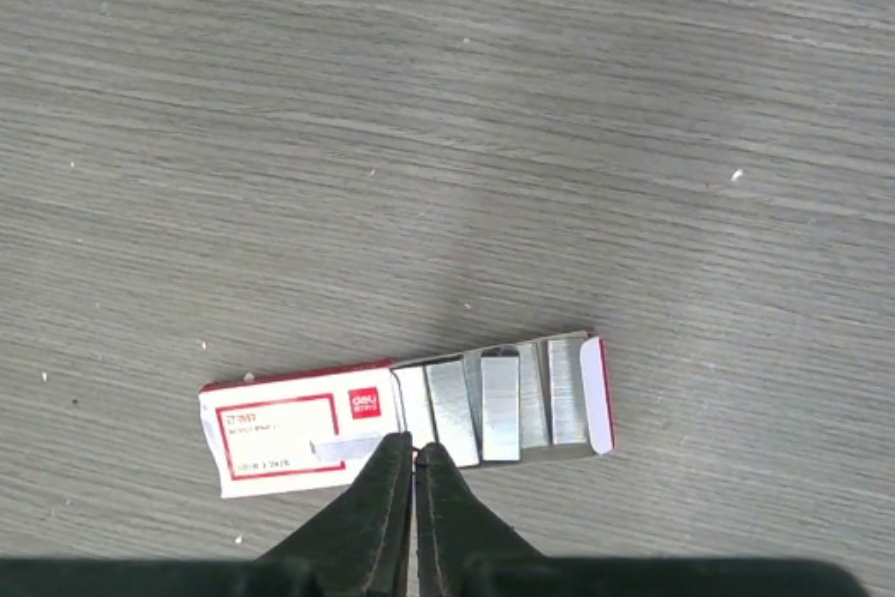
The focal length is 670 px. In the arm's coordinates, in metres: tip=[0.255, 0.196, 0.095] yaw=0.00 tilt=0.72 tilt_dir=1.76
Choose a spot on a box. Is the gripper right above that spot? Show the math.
Box: at (526, 401)
Spot straight below the gripper: (451, 393)
Error right in the picture ≈ 0.025 m
Error up in the picture ≈ -0.002 m
Picture right, in the arm's axes = (cos(yaw), sin(yaw)) = (cos(0.00), sin(0.00)) = (1.000, 0.000)
Picture up, in the arm's axes = (-sin(yaw), cos(yaw)) = (0.000, 1.000)
Move = error right * picture right + error up * picture up = 0.025 * (1.000, 0.000) + (-0.002) * (0.000, 1.000) = (0.025, -0.002) m
Goal = tip + move = (0.255, 0.196) + (0.025, -0.002) = (0.280, 0.194) m
Length of the move = sqrt(0.025^2 + (-0.002)^2) = 0.025 m
Lined up (within 0.02 m)? 0.025 >= 0.02, so no
